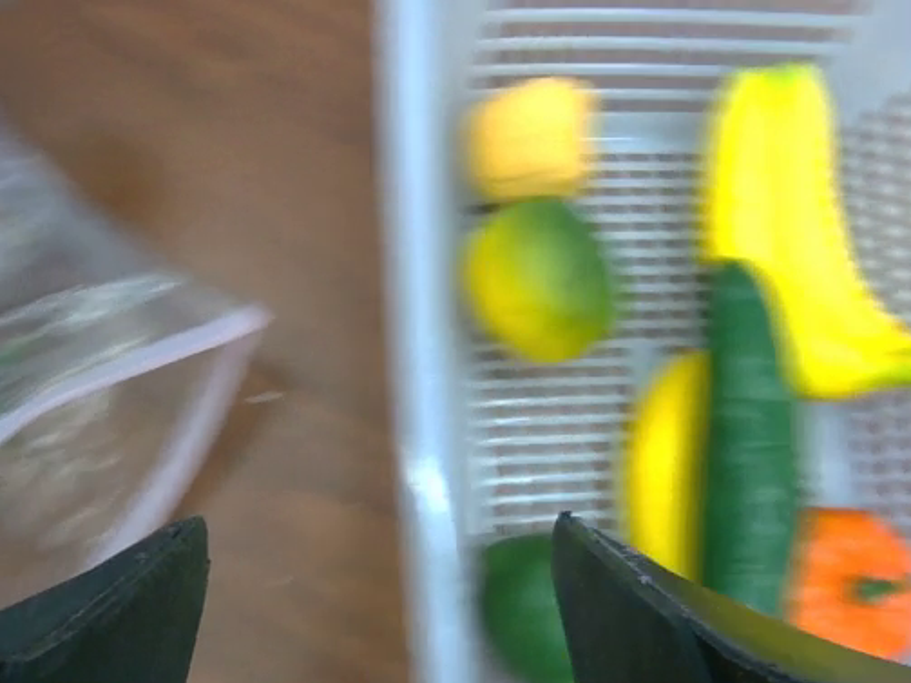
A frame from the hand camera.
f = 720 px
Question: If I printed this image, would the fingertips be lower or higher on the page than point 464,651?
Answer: higher

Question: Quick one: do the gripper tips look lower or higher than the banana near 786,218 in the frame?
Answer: lower

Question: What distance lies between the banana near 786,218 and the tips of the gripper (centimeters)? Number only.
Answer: 28.4

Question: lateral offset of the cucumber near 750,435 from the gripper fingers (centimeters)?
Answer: 15.4 to the right

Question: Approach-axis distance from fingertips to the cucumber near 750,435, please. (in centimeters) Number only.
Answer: 11.0

